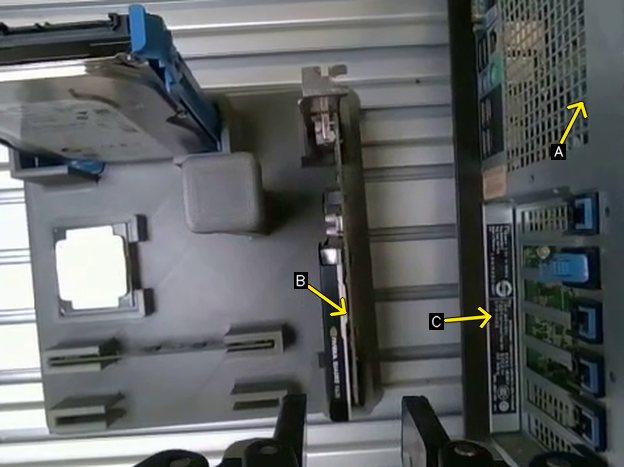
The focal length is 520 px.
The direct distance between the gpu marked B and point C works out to 11.2 centimetres.
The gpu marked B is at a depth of 25.8 centimetres.
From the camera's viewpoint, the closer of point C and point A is point A.
